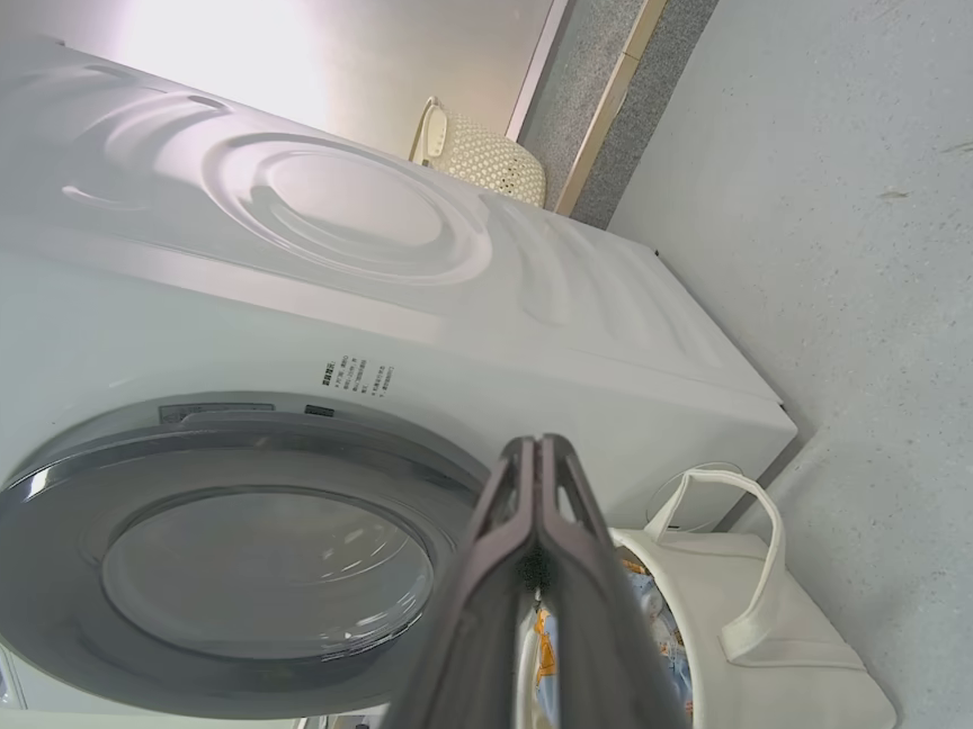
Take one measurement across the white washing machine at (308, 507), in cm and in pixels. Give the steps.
Physical size ≈ 65.0 cm
Edges: (308, 128), (308, 713)
Size in the image = 713 - 128 = 585 px
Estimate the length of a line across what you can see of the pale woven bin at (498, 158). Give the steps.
Physical size ≈ 24.6 cm
Edges: (419, 128), (544, 176)
Size in the image = √((544 - 419)² + (176 - 128)²) = 134 px
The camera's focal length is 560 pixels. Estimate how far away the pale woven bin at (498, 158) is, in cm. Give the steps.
Depth = focal length · physical size / size in the image = 560 · 24.6 / 134 = 102.8 cm
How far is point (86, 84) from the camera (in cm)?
50.6
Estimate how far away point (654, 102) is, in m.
0.98
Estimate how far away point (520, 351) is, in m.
0.45
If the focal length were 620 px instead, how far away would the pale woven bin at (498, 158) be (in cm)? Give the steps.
Depth = focal length · physical size / size in the image = 620 · 24.6 / 134 = 113.8 cm
